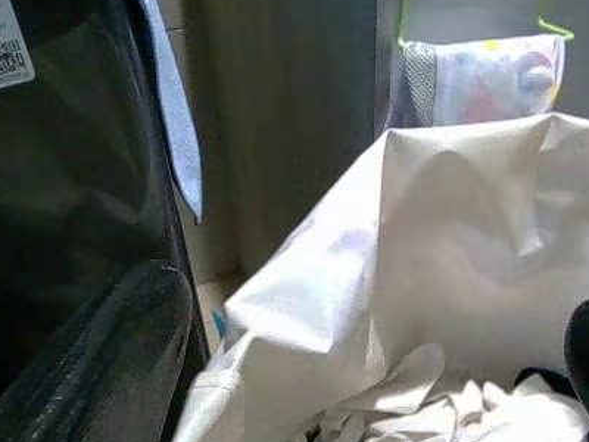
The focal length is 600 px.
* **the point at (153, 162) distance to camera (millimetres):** 299
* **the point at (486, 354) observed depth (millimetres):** 479
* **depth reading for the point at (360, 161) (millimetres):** 360
